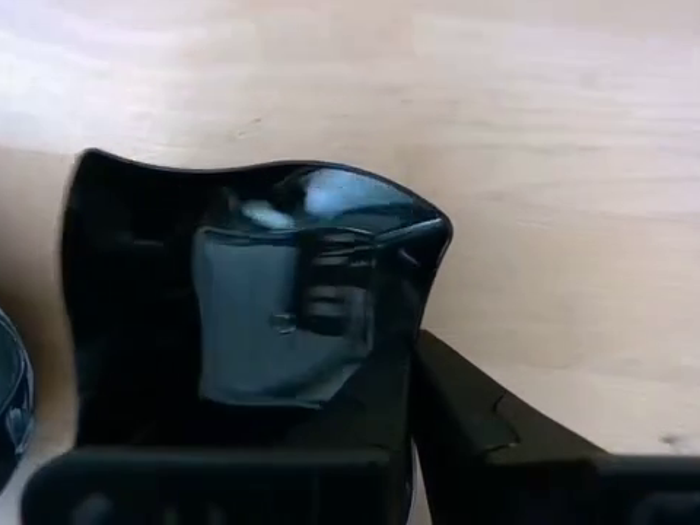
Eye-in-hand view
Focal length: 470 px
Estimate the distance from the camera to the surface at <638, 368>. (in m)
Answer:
Roughly 0.138 meters
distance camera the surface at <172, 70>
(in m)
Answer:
Roughly 0.132 meters
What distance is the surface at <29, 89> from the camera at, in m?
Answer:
Roughly 0.135 meters
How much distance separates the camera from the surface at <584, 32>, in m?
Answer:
Roughly 0.125 meters
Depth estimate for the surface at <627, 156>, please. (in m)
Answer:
Roughly 0.129 meters
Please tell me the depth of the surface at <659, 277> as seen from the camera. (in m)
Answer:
Roughly 0.134 meters
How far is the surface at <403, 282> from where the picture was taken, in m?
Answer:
Roughly 0.116 meters
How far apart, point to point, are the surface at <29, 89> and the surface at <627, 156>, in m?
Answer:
Roughly 0.170 meters
